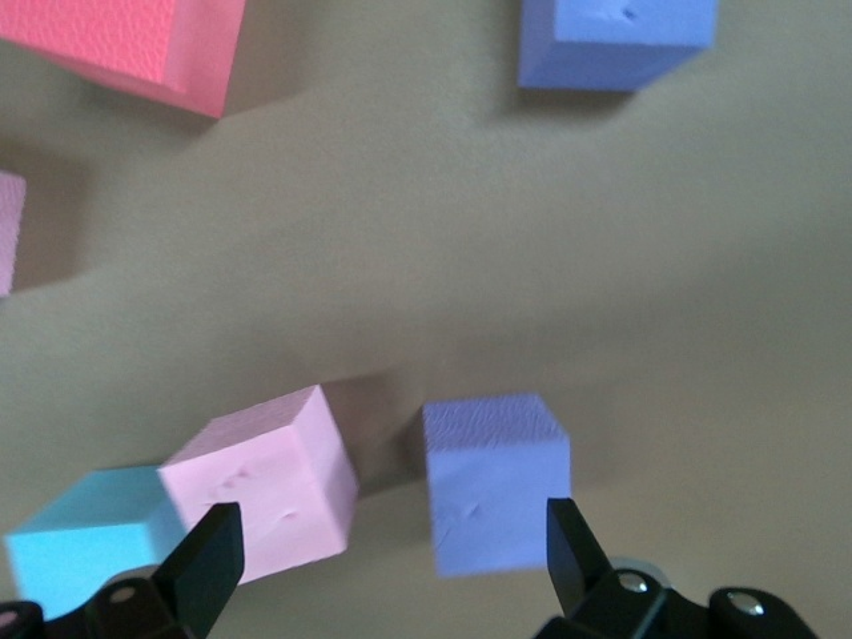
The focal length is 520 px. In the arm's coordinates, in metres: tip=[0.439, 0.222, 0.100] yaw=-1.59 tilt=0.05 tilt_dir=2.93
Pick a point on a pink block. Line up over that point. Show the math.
Pink block: pixel (273, 458)
Spot straight below the gripper: (408, 400)
Offset right in the picture ≈ -0.055 m
Offset up in the picture ≈ -0.006 m
Picture right, in the arm's axes = (cos(yaw), sin(yaw)) = (cos(-1.59), sin(-1.59)) = (-0.019, -1.000)
Picture up, in the arm's axes = (-sin(yaw), cos(yaw)) = (1.000, -0.019)
Move = offset right × picture right + offset up × picture up = -0.055 × (-0.019, -1.000) + (-0.006) × (1.000, -0.019) = (-0.005, 0.055) m
Goal = tip + move = (0.439, 0.222) + (-0.005, 0.055) = (0.434, 0.277) m
Distance to move = √((-0.005)² + 0.055²) = 0.055 m
Lined up to begin with (within 0.02 m)? 0.055 ≥ 0.02, so no
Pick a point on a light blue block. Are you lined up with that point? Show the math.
Light blue block: pixel (498, 451)
Spot straight below the gripper: (408, 400)
Offset right in the picture ≈ 0.040 m
Offset up in the picture ≈ -0.005 m
Picture right, in the arm's axes = (cos(yaw), sin(yaw)) = (cos(-1.59), sin(-1.59)) = (-0.019, -1.000)
Picture up, in the arm's axes = (-sin(yaw), cos(yaw)) = (1.000, -0.019)
Move = offset right × picture right + offset up × picture up = 0.040 × (-0.019, -1.000) + (-0.005) × (1.000, -0.019) = (-0.006, -0.040) m
Goal = tip + move = (0.439, 0.222) + (-0.006, -0.040) = (0.433, 0.182) m
Distance to move = √((-0.006)² + (-0.040)²) = 0.040 m
Lined up (within 0.02 m)? 0.040 ≥ 0.02, so no
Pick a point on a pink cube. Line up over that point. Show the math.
Pink cube: pixel (13, 187)
Spot straight below the gripper: (408, 400)
Offset right in the picture ≈ -0.185 m
Offset up in the picture ≈ 0.111 m
Picture right, in the arm's axes = (cos(yaw), sin(yaw)) = (cos(-1.59), sin(-1.59)) = (-0.019, -1.000)
Picture up, in the arm's axes = (-sin(yaw), cos(yaw)) = (1.000, -0.019)
Move = offset right × picture right + offset up × picture up = -0.185 × (-0.019, -1.000) + 0.111 × (1.000, -0.019) = (0.115, 0.183) m
Goal = tip + move = (0.439, 0.222) + (0.115, 0.183) = (0.554, 0.405) m
Distance to move = √(0.115² + 0.183²) = 0.216 m
Lined up to begin with (within 0.02 m)? 0.216 ≥ 0.02, so no
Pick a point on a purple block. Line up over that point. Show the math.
Purple block: pixel (599, 45)
Spot straight below the gripper: (408, 400)
Offset right in the picture ≈ 0.077 m
Offset up in the picture ≈ 0.158 m
Picture right, in the arm's axes = (cos(yaw), sin(yaw)) = (cos(-1.59), sin(-1.59)) = (-0.019, -1.000)
Picture up, in the arm's axes = (-sin(yaw), cos(yaw)) = (1.000, -0.019)
Move = offset right × picture right + offset up × picture up = 0.077 × (-0.019, -1.000) + 0.158 × (1.000, -0.019) = (0.157, -0.080) m
Goal = tip + move = (0.439, 0.222) + (0.157, -0.080) = (0.596, 0.142) m
Distance to move = √(0.157² + (-0.080)²) = 0.176 m
Lined up to begin with (within 0.02 m)? 0.176 ≥ 0.02, so no
